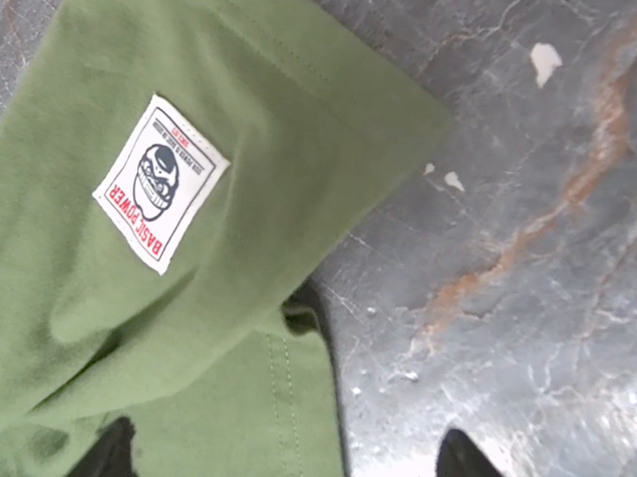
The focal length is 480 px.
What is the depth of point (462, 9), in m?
0.138
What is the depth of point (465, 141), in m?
0.140
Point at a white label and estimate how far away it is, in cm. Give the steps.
Position in the image: (161, 180)
Endpoints: (125, 238), (193, 128)
Span in the image = sqrt((193 - 125)**2 + (238 - 128)**2) = 129 px
Physical span ~ 4.3 cm
Distance from the camera = focal length * physical span / span in the image = 480 * 4.3 / 129 = 16.0 cm
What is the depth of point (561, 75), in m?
0.131
